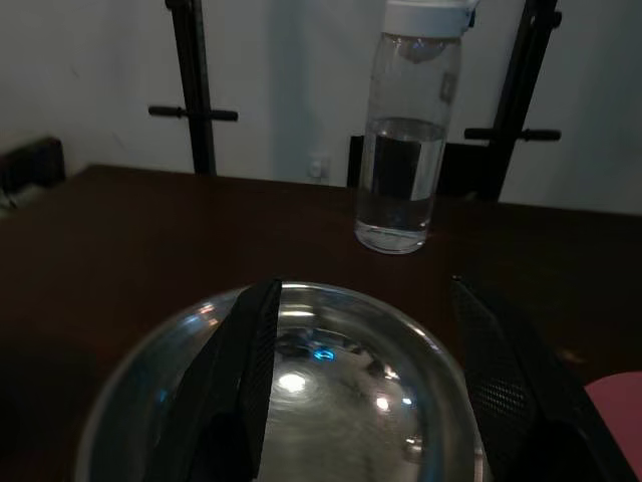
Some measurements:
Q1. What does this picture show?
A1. A gripper is held over a round, shiny metal dish on a dark table, with a clear bottle partly filled with liquid standing behind it and part of a pink object at the right edge.

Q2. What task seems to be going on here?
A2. Possibly picking up or placing something at a dish

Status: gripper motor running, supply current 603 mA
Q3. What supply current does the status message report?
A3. The reported supply current is 603 mA.

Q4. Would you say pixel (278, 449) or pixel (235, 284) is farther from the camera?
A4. Pixel (235, 284).

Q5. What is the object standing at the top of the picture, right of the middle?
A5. A clear bottle with a white lid

